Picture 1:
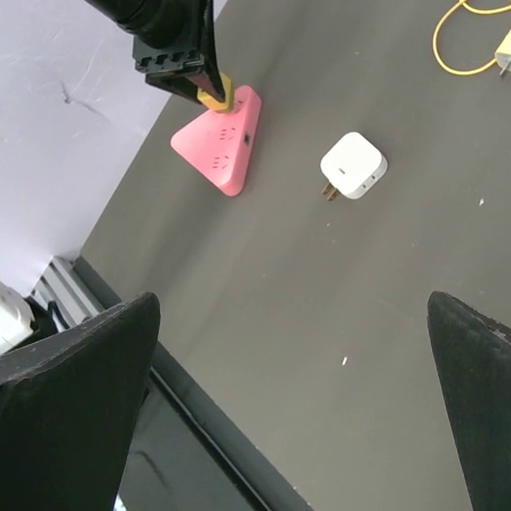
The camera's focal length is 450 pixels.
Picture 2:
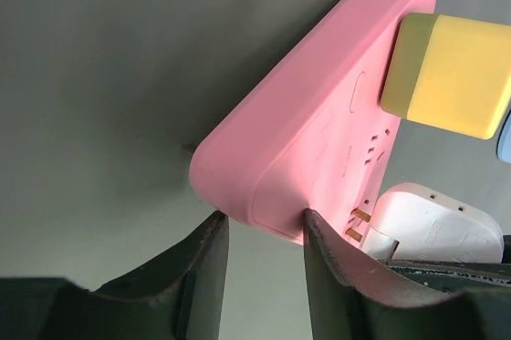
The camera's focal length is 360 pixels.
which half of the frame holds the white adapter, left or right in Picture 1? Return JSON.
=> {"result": "right"}
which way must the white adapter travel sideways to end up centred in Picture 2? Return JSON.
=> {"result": "left"}
